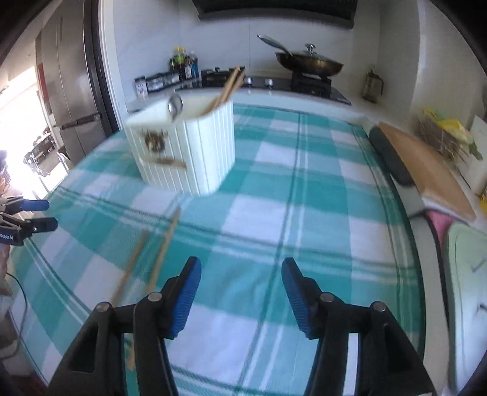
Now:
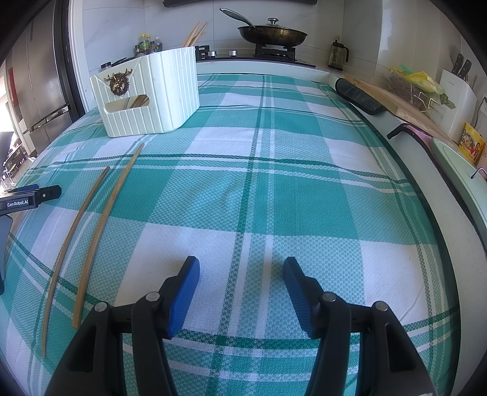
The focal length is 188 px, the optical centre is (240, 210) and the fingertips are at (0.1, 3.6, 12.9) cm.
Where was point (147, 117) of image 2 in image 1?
[184, 179]
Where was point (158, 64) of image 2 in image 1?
[195, 134]
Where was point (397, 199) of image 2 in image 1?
[397, 290]
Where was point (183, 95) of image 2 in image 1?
[220, 158]
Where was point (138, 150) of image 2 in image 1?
[176, 215]
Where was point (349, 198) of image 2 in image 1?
[354, 293]
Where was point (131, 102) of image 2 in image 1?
[167, 161]
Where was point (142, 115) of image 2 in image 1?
[178, 176]
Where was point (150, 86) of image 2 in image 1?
[187, 153]
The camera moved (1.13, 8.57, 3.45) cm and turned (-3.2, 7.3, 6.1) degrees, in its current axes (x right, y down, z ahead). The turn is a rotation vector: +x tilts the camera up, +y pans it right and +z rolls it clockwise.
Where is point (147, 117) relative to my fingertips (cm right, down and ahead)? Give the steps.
In image 1: (184, 179)
Lens distortion: too large to triangulate
Depth: about 22.6 cm
Right of the camera: about -13.6 cm
Down from the camera: about -13.7 cm
From the fingertips = (right, down, depth) - fingertips = (-13.6, -13.7, 22.6) - (0.1, 3.6, 12.9) = (-13.7, -17.3, 9.7) cm
Between the fingers? no
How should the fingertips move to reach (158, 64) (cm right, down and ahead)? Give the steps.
In image 1: (195, 134)
Lens distortion: too large to triangulate
Depth: about 16.5 cm
Right of the camera: about -10.4 cm
Down from the camera: about -18.4 cm
From the fingertips = (right, down, depth) - fingertips = (-10.4, -18.4, 16.5) - (0.1, 3.6, 12.9) = (-10.5, -22.0, 3.6) cm
Between the fingers? no
